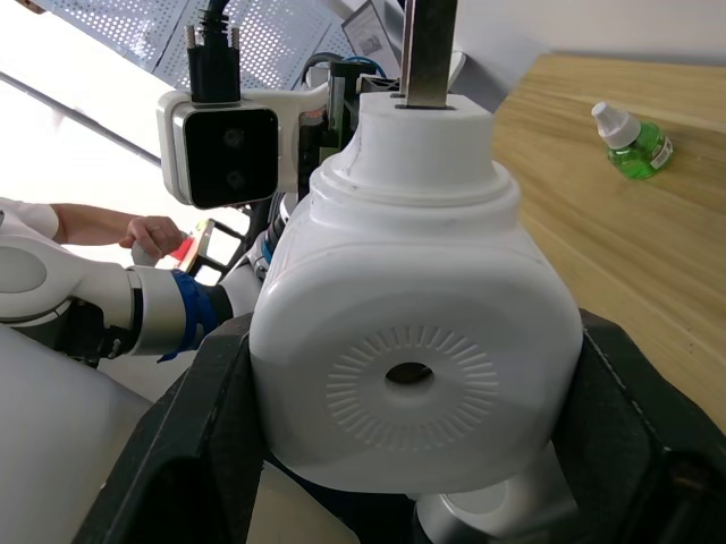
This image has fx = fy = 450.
Prompt: Please compute the straight-line distance between the bottle located at <641, 150> and the white cap located at <618, 127>. In centimeters, please. Spell it out.
Response: Three centimetres.

Prompt: I'm curious how long the white cap is. In centimeters, please. Spell it out.
Response: Five centimetres.

